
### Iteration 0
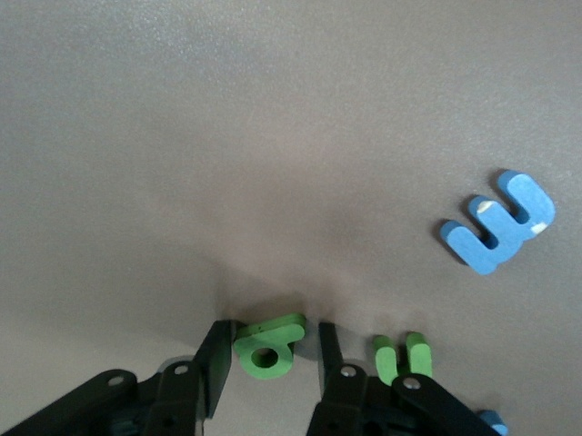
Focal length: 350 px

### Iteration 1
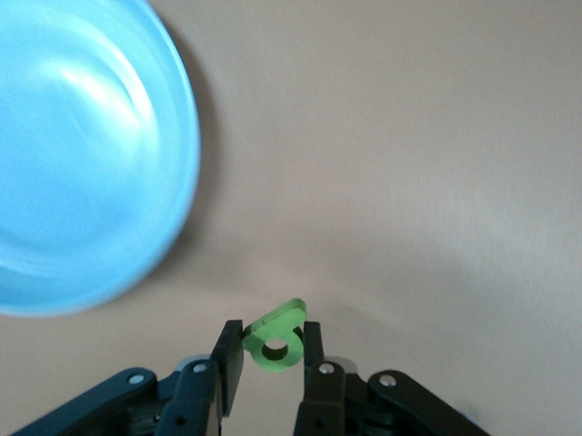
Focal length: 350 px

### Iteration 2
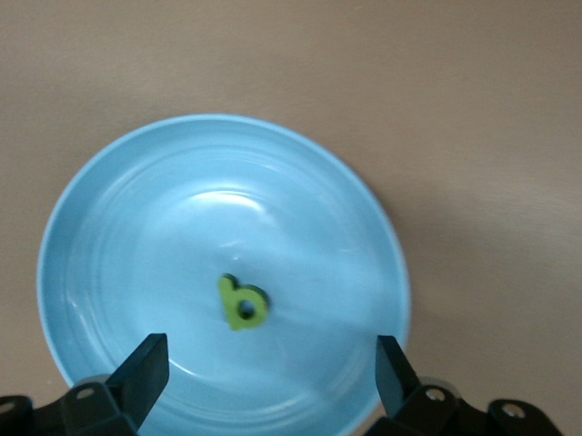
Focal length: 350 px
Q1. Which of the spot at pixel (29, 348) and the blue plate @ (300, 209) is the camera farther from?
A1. spot at pixel (29, 348)

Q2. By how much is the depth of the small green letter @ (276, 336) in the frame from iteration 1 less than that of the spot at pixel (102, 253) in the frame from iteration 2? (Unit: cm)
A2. 4.7

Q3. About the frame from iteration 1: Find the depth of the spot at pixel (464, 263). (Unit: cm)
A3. 22.3

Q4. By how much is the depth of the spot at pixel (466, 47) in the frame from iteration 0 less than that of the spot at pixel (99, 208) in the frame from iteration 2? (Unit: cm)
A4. 7.3

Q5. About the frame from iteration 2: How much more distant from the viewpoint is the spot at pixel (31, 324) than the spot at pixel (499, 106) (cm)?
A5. 3.7

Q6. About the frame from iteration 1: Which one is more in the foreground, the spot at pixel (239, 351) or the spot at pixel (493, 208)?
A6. spot at pixel (239, 351)

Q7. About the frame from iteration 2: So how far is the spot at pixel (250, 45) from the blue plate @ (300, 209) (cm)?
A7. 9.3

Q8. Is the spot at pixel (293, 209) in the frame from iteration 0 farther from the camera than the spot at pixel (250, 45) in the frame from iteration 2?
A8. no

